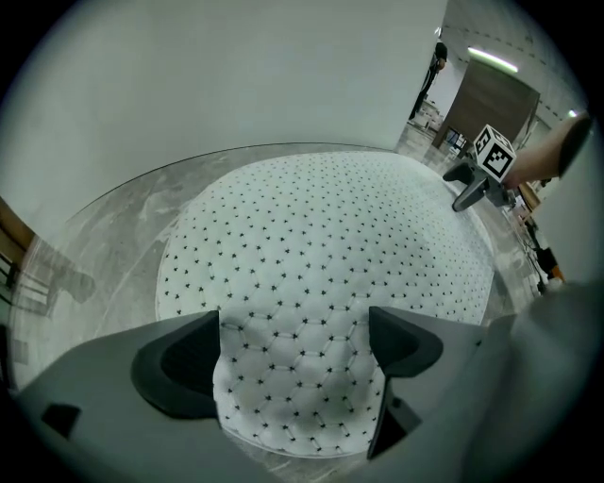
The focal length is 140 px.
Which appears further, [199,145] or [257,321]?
[199,145]

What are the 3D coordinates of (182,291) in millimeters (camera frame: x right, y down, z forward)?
(-94, 41, 96)

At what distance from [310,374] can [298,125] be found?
1.228 feet

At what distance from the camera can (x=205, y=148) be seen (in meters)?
0.224

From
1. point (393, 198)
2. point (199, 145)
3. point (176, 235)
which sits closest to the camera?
point (176, 235)

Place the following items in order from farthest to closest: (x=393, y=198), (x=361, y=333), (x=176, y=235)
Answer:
(x=393, y=198)
(x=176, y=235)
(x=361, y=333)

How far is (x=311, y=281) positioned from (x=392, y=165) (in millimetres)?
238

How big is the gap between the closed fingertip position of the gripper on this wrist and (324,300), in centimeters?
1.8

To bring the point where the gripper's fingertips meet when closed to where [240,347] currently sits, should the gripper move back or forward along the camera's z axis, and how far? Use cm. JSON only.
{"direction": "back", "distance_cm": 2.7}

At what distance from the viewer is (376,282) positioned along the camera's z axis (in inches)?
4.25

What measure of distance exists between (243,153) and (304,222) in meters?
0.218

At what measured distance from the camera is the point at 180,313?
0.289ft

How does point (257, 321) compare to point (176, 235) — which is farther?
point (176, 235)

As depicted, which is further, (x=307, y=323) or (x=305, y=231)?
(x=305, y=231)

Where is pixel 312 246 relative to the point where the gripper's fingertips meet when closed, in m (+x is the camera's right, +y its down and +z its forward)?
(0.005, -0.050, 0.008)

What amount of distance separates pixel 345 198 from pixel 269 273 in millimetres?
108

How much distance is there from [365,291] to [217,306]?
117 millimetres

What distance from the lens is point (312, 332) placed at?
92mm

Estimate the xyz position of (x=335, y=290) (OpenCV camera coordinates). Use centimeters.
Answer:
(3.0, 3.7, 10.5)

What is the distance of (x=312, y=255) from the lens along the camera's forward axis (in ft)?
0.376

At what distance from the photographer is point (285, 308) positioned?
97 mm

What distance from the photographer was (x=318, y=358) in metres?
0.082

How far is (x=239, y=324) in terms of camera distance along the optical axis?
0.297 ft

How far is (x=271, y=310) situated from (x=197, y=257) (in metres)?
0.077

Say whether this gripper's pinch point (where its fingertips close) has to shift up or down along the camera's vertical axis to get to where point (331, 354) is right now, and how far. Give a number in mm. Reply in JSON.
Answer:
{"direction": "down", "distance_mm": 25}

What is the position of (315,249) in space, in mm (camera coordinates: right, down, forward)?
(16, 6, 117)

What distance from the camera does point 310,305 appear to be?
0.326 feet
